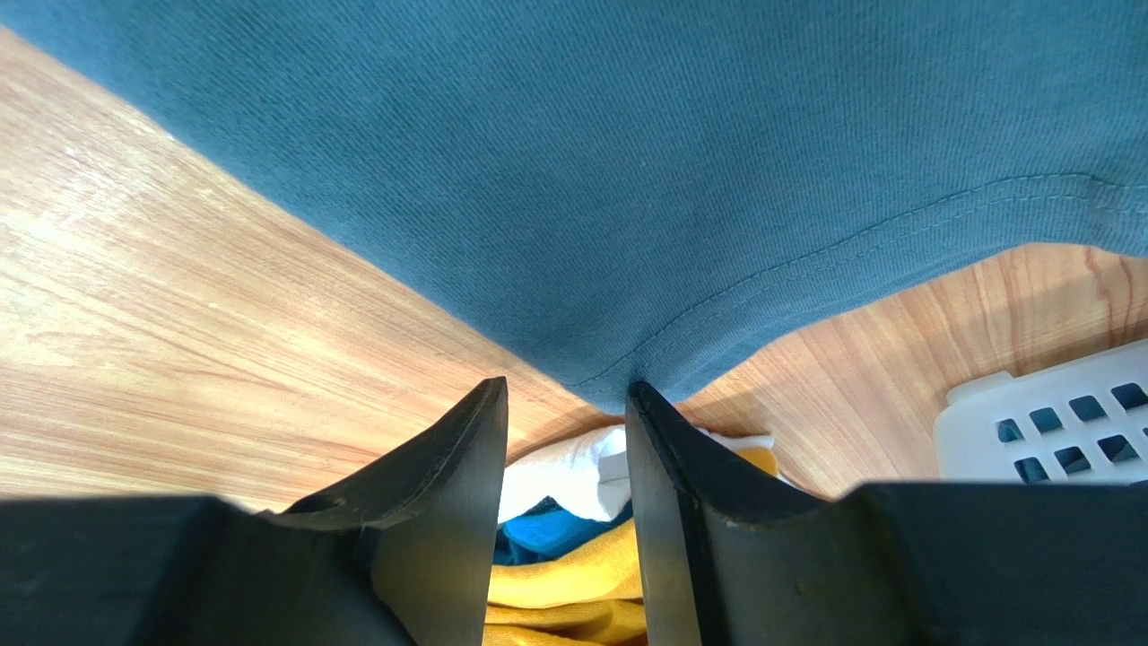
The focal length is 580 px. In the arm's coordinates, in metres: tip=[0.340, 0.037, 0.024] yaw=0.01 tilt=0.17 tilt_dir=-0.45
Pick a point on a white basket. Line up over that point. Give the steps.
White basket: at (1046, 427)
Where the gripper would land: (561, 372)
Gap right in the picture: about 0.149 m
Gap up in the picture: about -0.034 m
Picture right, in the arm's axes = (cos(yaw), sin(yaw)) = (cos(0.01), sin(0.01)) = (1.000, 0.010)
Picture up, in the arm's axes = (-sin(yaw), cos(yaw)) = (-0.010, 1.000)
Move = gap right * picture right + gap up * picture up = 0.149 * (1.000, 0.010) + (-0.034) * (-0.010, 1.000) = (0.149, -0.033) m
Target = tip + move = (0.340, 0.037) + (0.149, -0.033) = (0.489, 0.004) m
Distance to move = sqrt(0.149^2 + (-0.033)^2) = 0.153 m
Already lined up (within 0.02 m)? 0.153 >= 0.02, so no
